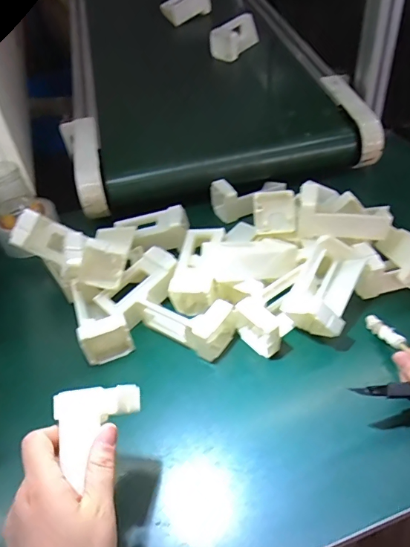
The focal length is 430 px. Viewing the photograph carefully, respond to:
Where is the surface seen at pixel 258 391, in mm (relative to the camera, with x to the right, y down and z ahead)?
(57, 125, 452)

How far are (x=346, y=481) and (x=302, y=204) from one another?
0.30 meters

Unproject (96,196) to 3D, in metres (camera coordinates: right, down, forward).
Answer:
(-0.160, -0.113, 0.626)

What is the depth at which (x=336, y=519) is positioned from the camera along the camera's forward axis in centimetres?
36.1

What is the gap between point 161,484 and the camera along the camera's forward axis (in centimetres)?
39.4

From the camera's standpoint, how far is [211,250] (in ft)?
1.73

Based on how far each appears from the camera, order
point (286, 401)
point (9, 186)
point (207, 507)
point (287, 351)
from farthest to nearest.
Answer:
point (9, 186)
point (287, 351)
point (286, 401)
point (207, 507)

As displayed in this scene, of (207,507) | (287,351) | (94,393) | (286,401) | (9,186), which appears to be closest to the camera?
(94,393)

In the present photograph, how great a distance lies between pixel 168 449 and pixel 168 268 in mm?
210

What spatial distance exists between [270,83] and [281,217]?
0.35 m

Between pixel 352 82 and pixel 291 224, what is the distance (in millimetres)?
383

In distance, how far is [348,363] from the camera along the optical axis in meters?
0.47

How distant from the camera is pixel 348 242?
53.4cm

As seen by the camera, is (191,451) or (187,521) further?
(191,451)

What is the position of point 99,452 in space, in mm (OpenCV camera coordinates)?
(-74, 125, 300)

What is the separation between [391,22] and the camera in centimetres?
64.5

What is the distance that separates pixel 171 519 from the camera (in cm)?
37.2

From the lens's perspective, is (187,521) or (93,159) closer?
(187,521)

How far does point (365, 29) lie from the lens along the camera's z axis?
26.58 inches

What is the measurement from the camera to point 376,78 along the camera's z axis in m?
0.72

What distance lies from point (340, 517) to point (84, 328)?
12.17 inches

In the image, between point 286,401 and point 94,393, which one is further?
point 286,401

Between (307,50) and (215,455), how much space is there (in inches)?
28.51
